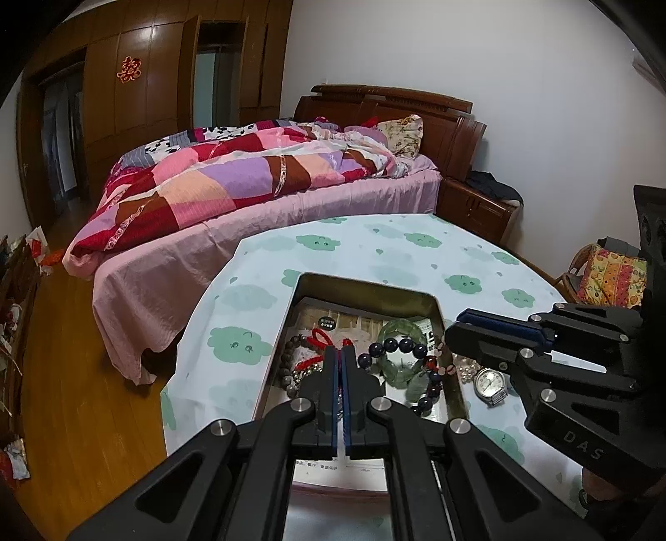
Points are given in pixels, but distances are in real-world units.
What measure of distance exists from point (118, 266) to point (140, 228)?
132 millimetres

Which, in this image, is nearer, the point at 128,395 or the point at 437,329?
the point at 437,329

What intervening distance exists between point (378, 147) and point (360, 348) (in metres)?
1.41

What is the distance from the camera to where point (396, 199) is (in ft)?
4.17

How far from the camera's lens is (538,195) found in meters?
1.31

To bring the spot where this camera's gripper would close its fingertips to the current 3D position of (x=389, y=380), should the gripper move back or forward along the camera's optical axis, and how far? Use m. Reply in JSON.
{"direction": "forward", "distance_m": 0.088}

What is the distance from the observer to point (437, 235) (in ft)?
1.49

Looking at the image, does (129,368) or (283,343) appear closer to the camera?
(283,343)

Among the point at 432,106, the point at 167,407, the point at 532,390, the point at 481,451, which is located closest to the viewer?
the point at 481,451

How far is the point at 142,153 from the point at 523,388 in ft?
6.29

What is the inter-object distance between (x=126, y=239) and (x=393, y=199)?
46.83 inches

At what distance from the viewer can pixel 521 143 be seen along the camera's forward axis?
1236 mm

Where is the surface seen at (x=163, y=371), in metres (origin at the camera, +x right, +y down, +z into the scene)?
(-0.655, 0.324, 0.776)

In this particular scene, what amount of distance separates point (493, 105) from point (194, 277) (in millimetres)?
2104

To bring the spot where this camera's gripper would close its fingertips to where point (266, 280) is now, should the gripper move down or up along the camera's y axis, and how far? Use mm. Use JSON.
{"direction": "up", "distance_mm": 42}

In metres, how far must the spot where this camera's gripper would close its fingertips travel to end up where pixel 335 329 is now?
0.13

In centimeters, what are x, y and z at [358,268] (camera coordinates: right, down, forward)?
(3.1, -2.5, 35.3)

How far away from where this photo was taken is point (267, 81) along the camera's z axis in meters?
2.47

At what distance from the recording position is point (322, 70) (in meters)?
2.14

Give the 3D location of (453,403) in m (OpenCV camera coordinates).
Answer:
(0.096, 0.095, 0.179)

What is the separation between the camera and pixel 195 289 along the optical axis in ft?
2.37

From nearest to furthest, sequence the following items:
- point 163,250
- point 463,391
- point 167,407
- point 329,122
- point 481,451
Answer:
1. point 481,451
2. point 463,391
3. point 167,407
4. point 163,250
5. point 329,122

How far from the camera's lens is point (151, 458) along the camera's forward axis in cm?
51.9

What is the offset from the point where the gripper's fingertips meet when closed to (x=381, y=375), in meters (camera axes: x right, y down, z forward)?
(0.043, 0.047, 0.095)

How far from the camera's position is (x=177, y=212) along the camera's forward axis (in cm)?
64.6

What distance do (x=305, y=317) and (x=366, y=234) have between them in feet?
0.71

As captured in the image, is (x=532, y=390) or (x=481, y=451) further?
(x=532, y=390)
